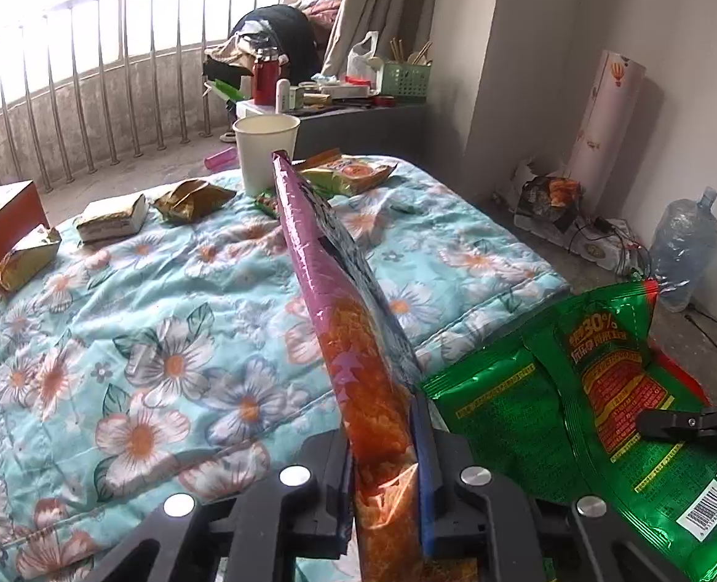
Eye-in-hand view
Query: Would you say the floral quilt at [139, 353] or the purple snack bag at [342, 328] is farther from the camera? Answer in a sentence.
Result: Of the pair the floral quilt at [139, 353] and the purple snack bag at [342, 328], the one farther out is the floral quilt.
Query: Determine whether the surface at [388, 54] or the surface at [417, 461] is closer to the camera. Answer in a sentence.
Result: Weighing the surface at [388, 54] against the surface at [417, 461] for camera distance, the nearer is the surface at [417, 461].
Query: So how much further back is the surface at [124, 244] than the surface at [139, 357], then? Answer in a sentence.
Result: The surface at [124, 244] is more remote from the camera than the surface at [139, 357] by 9 cm.
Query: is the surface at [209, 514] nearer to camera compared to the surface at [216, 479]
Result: yes
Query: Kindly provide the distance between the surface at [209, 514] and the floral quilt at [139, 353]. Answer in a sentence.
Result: Measured point to point, the surface at [209, 514] and the floral quilt at [139, 353] are 21 cm apart.
